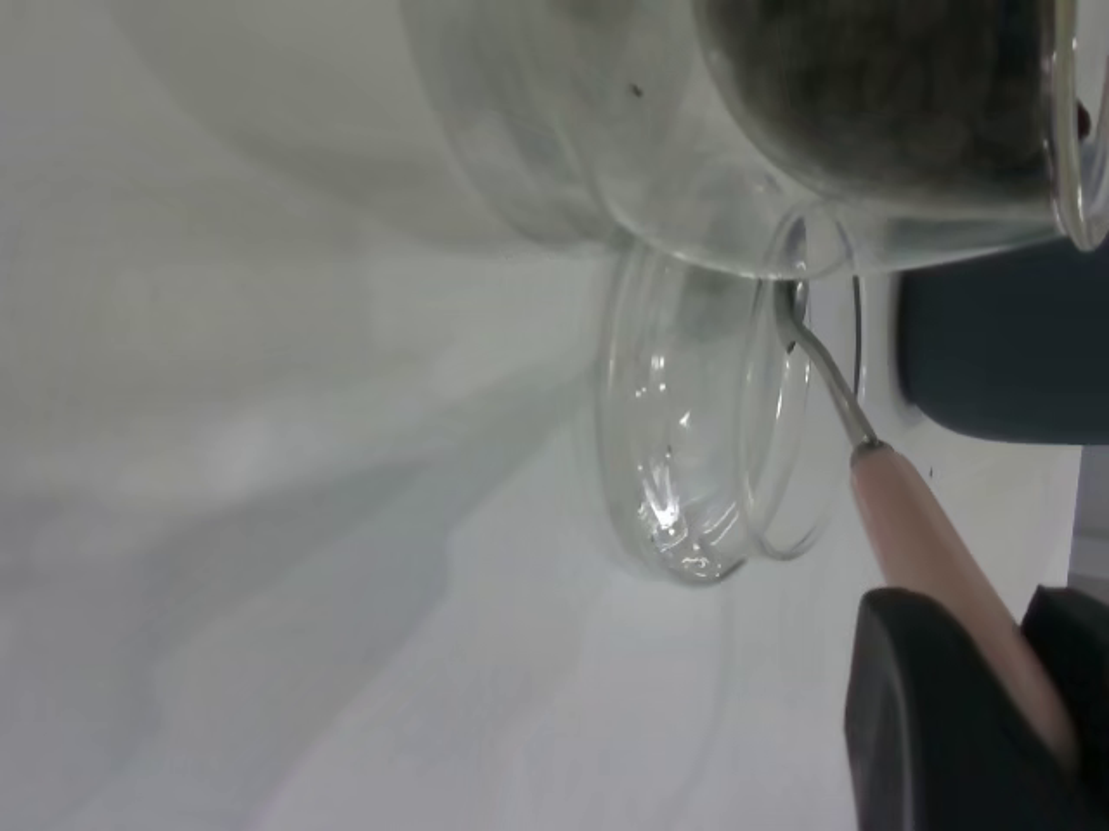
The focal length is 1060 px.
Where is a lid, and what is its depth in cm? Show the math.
Pixel: (725, 454)
Endpoints: (723, 274), (723, 577)
Apparent size = 577 − 274 = 303 px
True size ≈ 7.5 cm
Distance = focal length × true size ÷ apparent size = 1060 × 7.5 ÷ 303 = 26.2 cm
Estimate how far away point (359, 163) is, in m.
0.144
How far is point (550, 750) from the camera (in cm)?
20.2
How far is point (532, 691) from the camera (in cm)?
19.5
